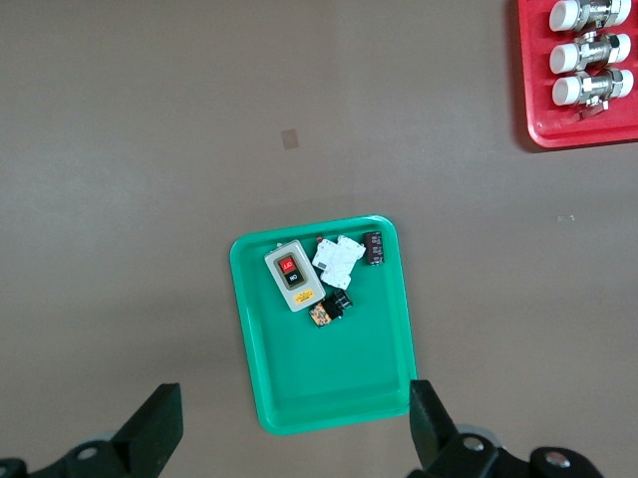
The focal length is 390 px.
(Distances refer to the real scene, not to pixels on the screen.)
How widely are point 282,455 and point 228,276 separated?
32.3cm

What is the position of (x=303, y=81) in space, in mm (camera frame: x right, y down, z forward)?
(-30, -257, 610)

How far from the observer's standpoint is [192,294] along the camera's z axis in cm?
63.2

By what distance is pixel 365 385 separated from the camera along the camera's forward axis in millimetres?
650

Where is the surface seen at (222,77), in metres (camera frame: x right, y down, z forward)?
(-0.157, -0.262, 0.606)

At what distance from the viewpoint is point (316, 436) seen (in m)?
0.657

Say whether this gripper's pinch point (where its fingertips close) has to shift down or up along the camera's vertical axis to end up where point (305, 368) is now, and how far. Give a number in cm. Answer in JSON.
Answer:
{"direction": "down", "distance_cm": 14.8}

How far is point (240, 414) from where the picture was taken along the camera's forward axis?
2.133 feet

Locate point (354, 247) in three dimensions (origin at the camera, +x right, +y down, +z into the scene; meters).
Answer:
(0.050, 0.006, 0.607)

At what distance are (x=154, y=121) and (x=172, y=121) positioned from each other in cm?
3.0

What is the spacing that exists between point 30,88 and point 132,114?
0.160 metres

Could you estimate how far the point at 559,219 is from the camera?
2.102ft

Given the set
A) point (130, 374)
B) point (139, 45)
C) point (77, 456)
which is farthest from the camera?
point (130, 374)

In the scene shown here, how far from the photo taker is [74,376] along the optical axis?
0.637 metres

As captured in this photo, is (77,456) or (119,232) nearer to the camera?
(77,456)

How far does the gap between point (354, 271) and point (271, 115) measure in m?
0.284

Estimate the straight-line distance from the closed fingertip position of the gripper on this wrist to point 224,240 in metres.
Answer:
0.490

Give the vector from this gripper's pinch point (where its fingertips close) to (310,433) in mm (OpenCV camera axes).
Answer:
(-10, 263, 492)

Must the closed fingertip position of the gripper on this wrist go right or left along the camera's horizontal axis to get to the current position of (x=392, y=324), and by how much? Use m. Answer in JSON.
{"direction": "right", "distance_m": 0.127}

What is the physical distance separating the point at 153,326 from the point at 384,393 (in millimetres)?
401

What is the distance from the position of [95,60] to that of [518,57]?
673 mm

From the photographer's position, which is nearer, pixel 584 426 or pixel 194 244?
pixel 194 244

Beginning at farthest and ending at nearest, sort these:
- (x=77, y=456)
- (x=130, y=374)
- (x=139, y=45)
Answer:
(x=130, y=374) > (x=139, y=45) > (x=77, y=456)

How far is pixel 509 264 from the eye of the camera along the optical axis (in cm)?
64.4

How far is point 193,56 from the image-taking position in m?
0.602

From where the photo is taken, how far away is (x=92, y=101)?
0.603m
